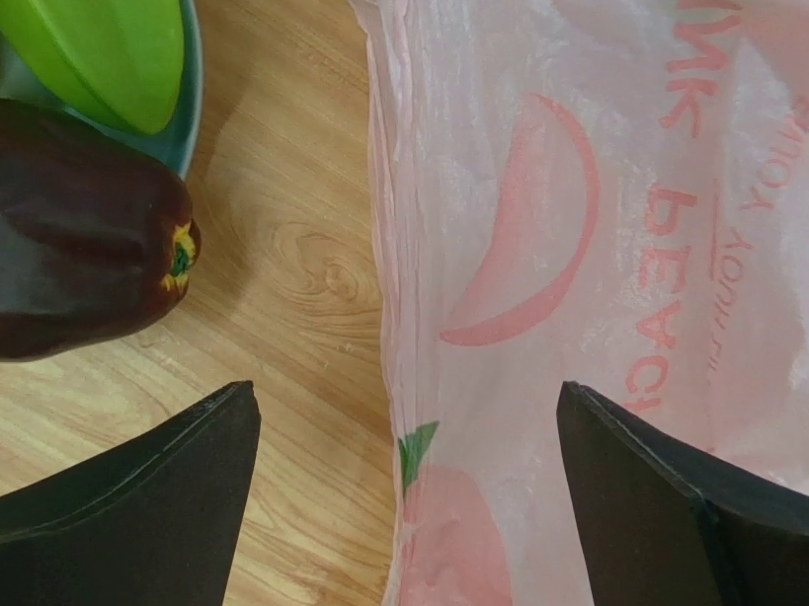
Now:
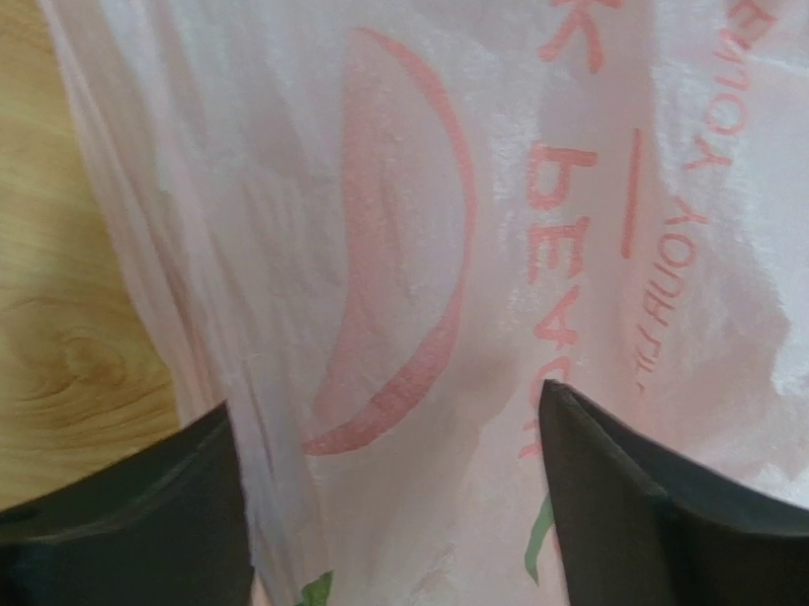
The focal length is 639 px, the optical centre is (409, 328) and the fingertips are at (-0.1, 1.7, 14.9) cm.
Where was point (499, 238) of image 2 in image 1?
[616, 249]
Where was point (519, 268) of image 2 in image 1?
[630, 275]
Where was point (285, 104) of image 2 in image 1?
[473, 129]
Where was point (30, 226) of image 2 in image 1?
[328, 191]
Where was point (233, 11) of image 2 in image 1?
[456, 76]
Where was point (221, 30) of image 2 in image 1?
[447, 85]
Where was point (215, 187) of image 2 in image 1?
[425, 169]
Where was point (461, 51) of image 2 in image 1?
[603, 115]
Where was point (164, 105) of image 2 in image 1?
[409, 120]
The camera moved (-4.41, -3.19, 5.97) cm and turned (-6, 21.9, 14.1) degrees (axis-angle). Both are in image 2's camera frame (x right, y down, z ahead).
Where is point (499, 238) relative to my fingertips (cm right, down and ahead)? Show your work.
Same point in image 1: (616, 249)
Lens distortion: small
With the camera's turn undone = (616, 249) rotated by (6, -21.9, -14.1) degrees = (336, 167)
Parallax in x = 336 − 499 = -163 px
Pixels from centre = 336 − 409 = -73 px
Depth = (focal length × move right − pixels from centre × move ahead) ÷ parallax = (639 × (-4.41) − (-73) × 5.97) ÷ (-163) = (-2817.99 − (-435.81)) ÷ (-163) = -2382.18 ÷ (-163) = 14.6 cm
Right of the camera = (x − centre x) × depth ÷ focal length = (499 − 409) × 14.6 ÷ 639 = 2.1 cm
Down from the camera = (y − centre y) × depth ÷ focal length = (238 − 328) × 14.6 ÷ 639 = -2.1 cm
From the fingertips = (right, down, depth) − fingertips = (2.1, -2.1, 14.6) − (-0.1, 1.7, 14.9) = (2.2, -3.8, -0.3) cm
Between the fingers? no
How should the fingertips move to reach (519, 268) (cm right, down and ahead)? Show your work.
Same point in image 1: (630, 275)
Lens distortion: small
With the camera's turn undone = (630, 275) rotated by (6, -21.9, -14.1) degrees = (354, 190)
Parallax in x = 354 − 519 = -165 px
Pixels from centre = 354 − 409 = -55 px
Depth = (focal length × move right − pixels from centre × move ahead) ÷ parallax = (639 × (-4.41) − (-55) × 5.97) ÷ (-165) = (-2817.99 − (-328.35)) ÷ (-165) = -2489.64 ÷ (-165) = 15.1 cm
Right of the camera = (x − centre x) × depth ÷ focal length = (519 − 409) × 15.1 ÷ 639 = 2.6 cm
Down from the camera = (y − centre y) × depth ÷ focal length = (268 − 328) × 15.1 ÷ 639 = -1.4 cm
From the fingertips = (right, down, depth) − fingertips = (2.6, -1.4, 15.1) − (-0.1, 1.7, 14.9) = (2.7, -3.1, 0.2) cm
Between the fingers? no
